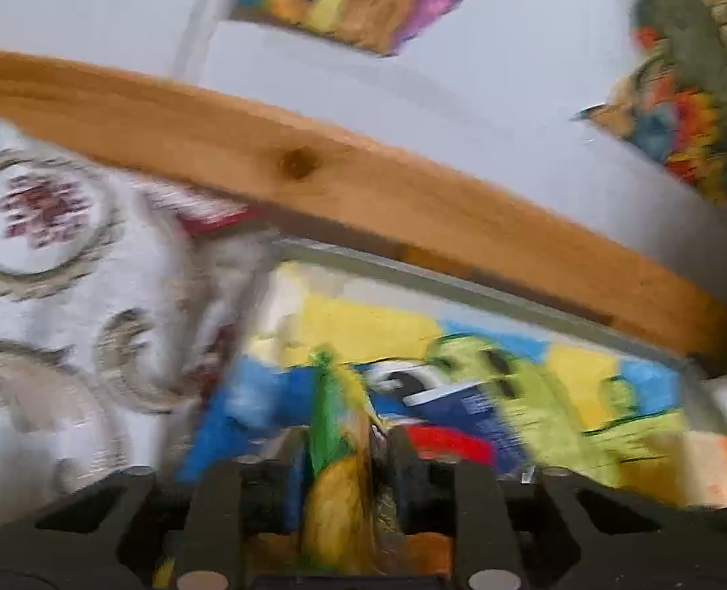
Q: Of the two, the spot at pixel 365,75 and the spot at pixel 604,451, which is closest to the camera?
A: spot at pixel 604,451
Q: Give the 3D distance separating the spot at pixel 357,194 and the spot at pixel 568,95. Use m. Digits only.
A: 0.212
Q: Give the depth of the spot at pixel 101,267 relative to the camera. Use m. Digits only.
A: 0.168
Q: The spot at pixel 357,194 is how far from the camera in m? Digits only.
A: 0.303
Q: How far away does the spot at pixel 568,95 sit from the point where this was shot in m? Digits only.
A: 0.366
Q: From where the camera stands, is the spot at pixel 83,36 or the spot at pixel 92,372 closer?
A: spot at pixel 92,372
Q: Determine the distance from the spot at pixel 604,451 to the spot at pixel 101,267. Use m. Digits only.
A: 0.297
